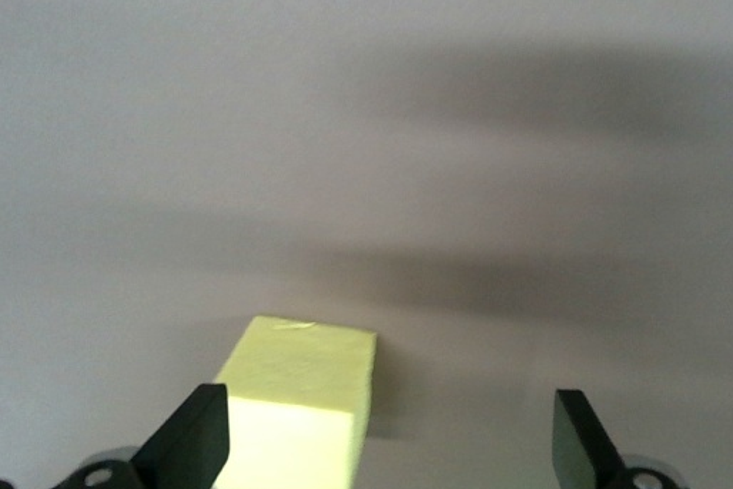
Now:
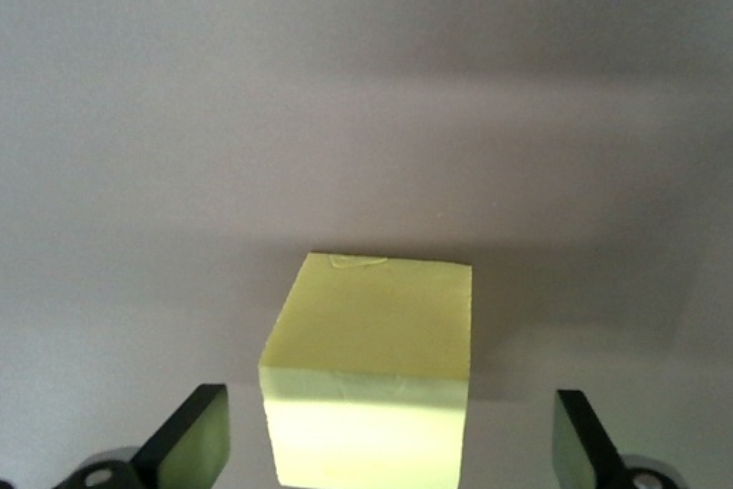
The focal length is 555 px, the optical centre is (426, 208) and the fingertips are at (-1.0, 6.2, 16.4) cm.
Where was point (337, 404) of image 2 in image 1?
[262, 427]
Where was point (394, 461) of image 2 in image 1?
[300, 472]
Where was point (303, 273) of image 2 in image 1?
[249, 330]
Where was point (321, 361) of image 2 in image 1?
[256, 395]
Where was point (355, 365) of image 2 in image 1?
[280, 400]
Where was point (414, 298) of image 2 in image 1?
[328, 354]
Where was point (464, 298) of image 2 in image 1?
[366, 356]
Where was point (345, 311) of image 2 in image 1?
[276, 361]
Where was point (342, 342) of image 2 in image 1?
[270, 383]
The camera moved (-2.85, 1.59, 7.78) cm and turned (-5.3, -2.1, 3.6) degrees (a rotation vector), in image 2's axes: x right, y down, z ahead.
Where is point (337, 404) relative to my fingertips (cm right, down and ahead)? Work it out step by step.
Same point in image 1: (262, 427)
Lens distortion: small
With the camera's turn undone = (262, 427) rotated by (5.3, 2.1, -3.6) degrees = (301, 377)
Parallax in x = 301 − 337 = -36 px
Pixels from centre = 301 − 426 = -125 px
Depth = (focal length × move right − pixels from centre × move ahead) / parallax = (555 × (-2.85) − (-125) × 7.78) / (-36) = (-1581.75 − (-972.5)) / (-36) = -609.25 / (-36) = 16.9 cm
Right of the camera = (x − centre x) × depth / focal length = (337 − 426) × 16.9 / 555 = -2.7 cm
Down from the camera = (y − centre y) × depth / focal length = (404 − 208) × 16.9 / 555 = 6.0 cm
From the fingertips = (right, down, depth) − fingertips = (-2.7, 6.0, 16.9) − (-1.0, 6.2, 16.4) = (-1.7, -0.2, 0.5) cm
If I closed now, would that point be between the fingertips? yes
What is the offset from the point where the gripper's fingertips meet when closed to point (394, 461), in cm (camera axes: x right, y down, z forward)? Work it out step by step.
Same point in image 1: (300, 472)
Lens distortion: small
With the camera's turn undone = (300, 472) rotated by (5.3, 2.1, -3.6) degrees = (340, 416)
Parallax in x = 340 − 394 = -54 px
Pixels from centre = 340 − 426 = -86 px
Depth = (focal length × move right − pixels from centre × move ahead) / parallax = (555 × (-2.85) − (-86) × 7.78) / (-54) = (-1581.75 − (-669.08)) / (-54) = -912.67 / (-54) = 16.9 cm
Right of the camera = (x − centre x) × depth / focal length = (394 − 426) × 16.9 / 555 = -1.0 cm
Down from the camera = (y − centre y) × depth / focal length = (461 − 208) × 16.9 / 555 = 7.7 cm
From the fingertips = (right, down, depth) − fingertips = (-1.0, 7.7, 16.9) − (-1.0, 6.2, 16.4) = (0.0, 1.5, 0.5) cm
If I closed now, would that point be between the fingertips? maybe
